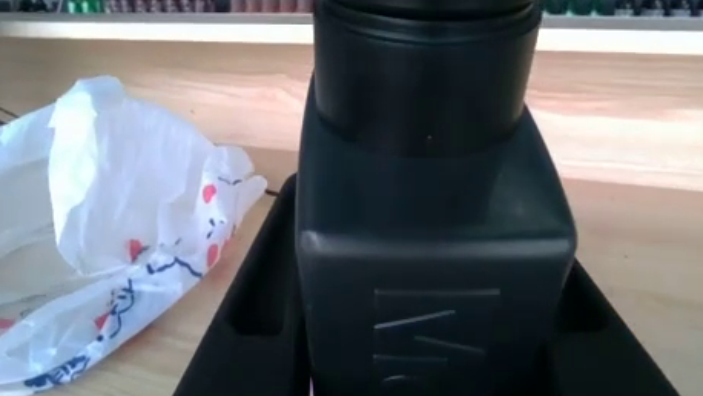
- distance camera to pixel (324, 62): 7 cm
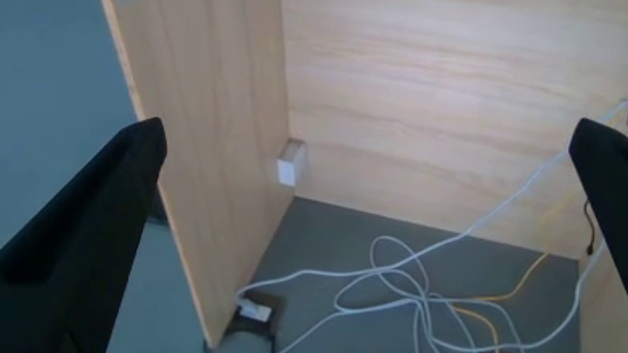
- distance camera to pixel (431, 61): 103 cm
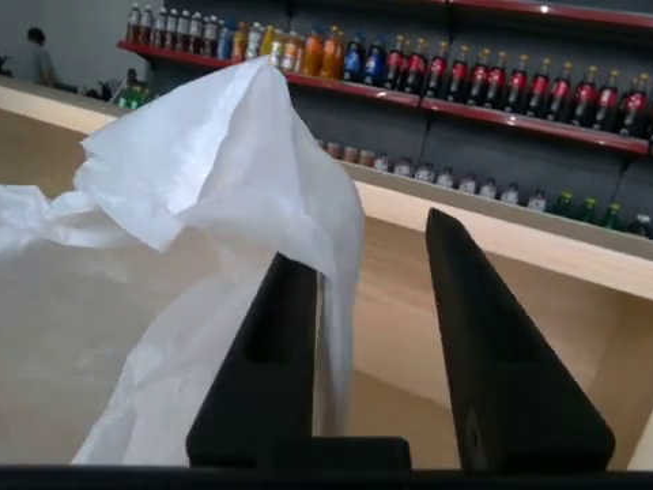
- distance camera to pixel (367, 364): 38 cm
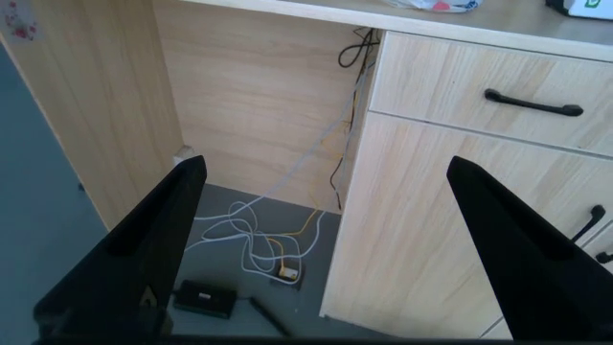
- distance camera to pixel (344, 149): 117 cm
